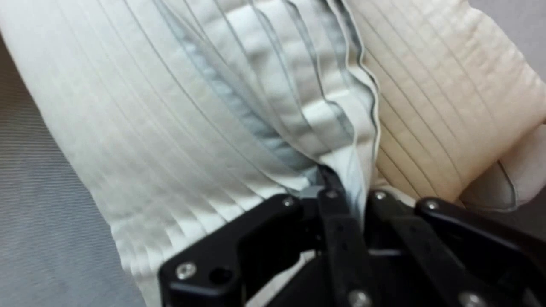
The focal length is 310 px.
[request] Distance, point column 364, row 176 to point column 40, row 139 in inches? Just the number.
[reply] 14.2
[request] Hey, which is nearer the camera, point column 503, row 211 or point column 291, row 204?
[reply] point column 291, row 204
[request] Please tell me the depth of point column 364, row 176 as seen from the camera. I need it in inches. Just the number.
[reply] 5.2
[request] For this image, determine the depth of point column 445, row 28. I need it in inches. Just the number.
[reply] 10.8
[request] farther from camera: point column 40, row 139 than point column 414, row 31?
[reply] Yes
